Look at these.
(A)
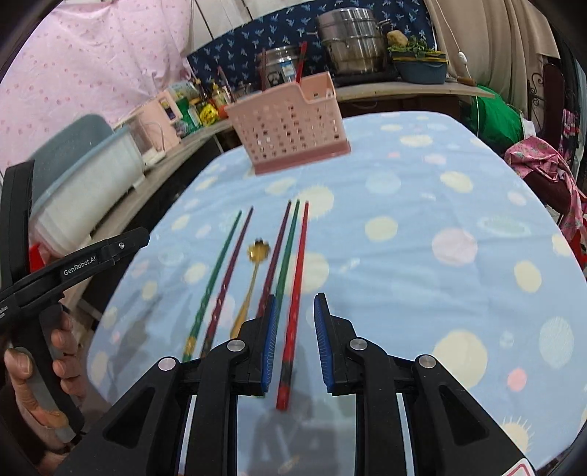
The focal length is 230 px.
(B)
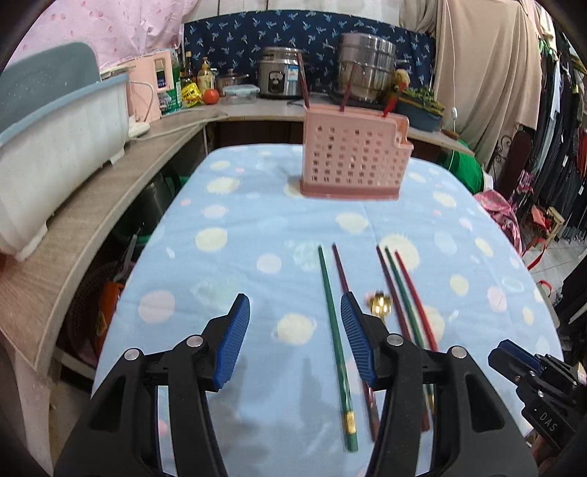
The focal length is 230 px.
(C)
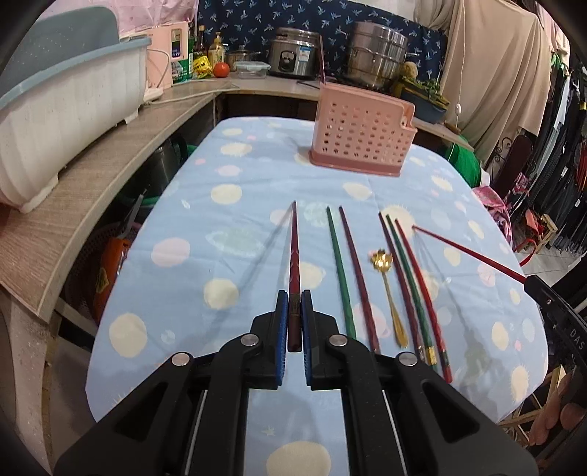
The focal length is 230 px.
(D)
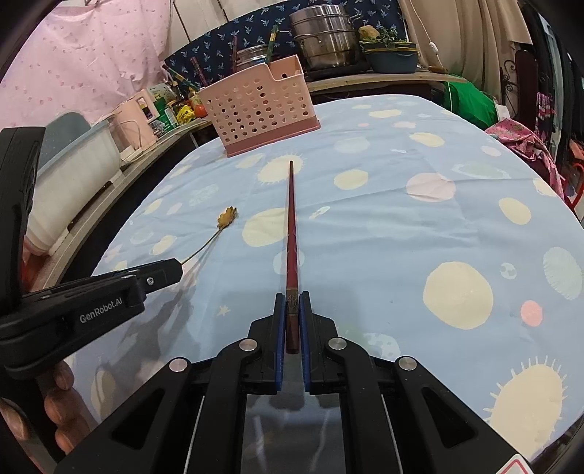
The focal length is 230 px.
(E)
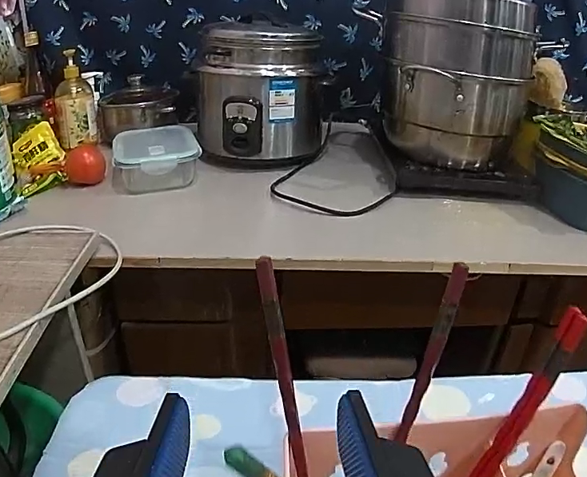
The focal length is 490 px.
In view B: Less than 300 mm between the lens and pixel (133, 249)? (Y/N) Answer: N.
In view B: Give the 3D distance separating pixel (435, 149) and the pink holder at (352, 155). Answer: ~799 mm
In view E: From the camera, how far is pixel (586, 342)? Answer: It's roughly 877 mm from the lens.
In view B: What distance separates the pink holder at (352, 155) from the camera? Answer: The camera is 328 mm from the pink holder at (352, 155).
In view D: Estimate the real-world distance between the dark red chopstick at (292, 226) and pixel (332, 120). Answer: Roughly 298 mm.
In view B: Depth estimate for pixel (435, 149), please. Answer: 828 mm.
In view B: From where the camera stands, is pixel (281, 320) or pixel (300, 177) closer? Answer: That would be pixel (281, 320).
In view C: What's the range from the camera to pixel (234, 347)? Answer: 68 mm or so.
